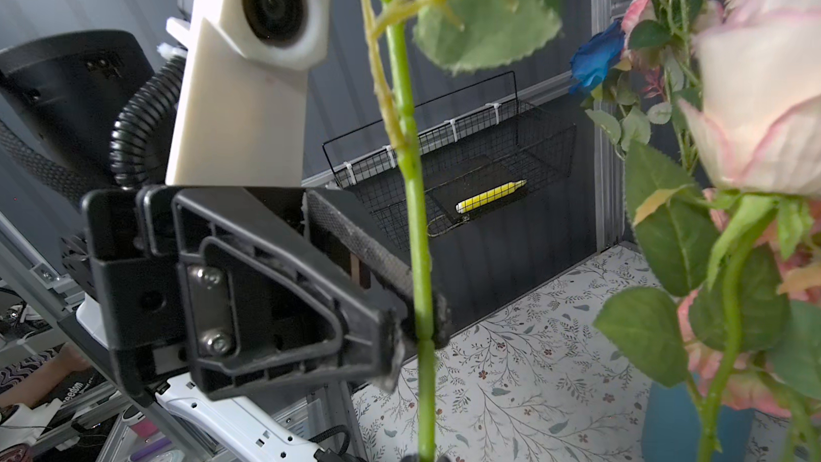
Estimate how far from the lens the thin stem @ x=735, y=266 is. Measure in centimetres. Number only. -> 12.4
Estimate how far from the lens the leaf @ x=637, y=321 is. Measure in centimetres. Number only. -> 12.4
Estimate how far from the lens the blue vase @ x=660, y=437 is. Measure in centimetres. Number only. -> 38.8
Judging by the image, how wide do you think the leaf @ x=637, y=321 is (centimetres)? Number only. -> 3.7
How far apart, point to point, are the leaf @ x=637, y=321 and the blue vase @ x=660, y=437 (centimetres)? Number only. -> 36.0
